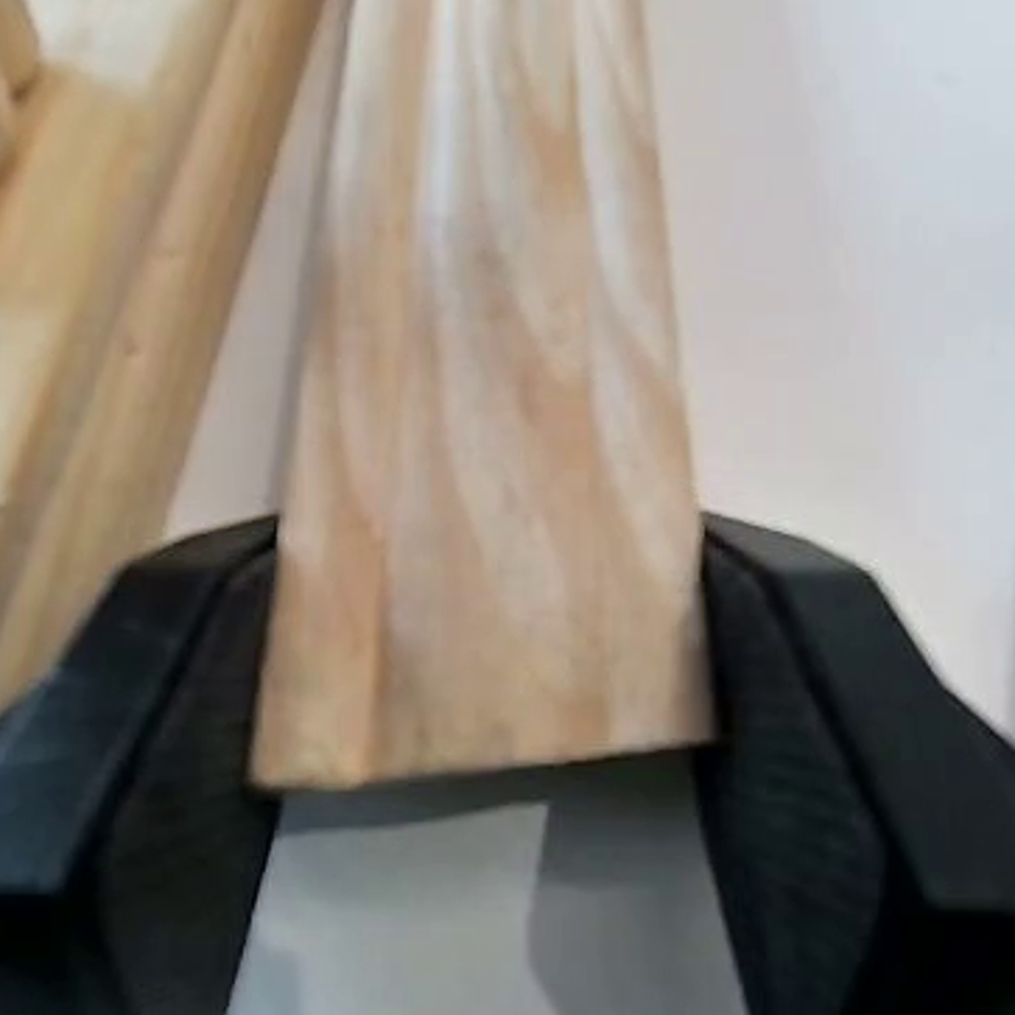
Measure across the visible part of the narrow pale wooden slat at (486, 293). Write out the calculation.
Real span ~ 4.0 cm
Opposite edges: (311, 293), (672, 293)
Apparent span = 672 - 311 = 361 px
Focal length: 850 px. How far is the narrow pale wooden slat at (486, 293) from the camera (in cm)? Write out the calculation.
Depth = focal length * real span / apparent span = 850 * 4.0 / 361 = 9.4 cm
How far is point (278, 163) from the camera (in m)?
0.119
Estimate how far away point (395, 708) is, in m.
0.075
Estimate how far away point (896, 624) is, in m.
0.067
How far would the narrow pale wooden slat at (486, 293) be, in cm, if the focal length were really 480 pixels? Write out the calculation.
Depth = focal length * real span / apparent span = 480 * 4.0 / 361 = 5.3 cm
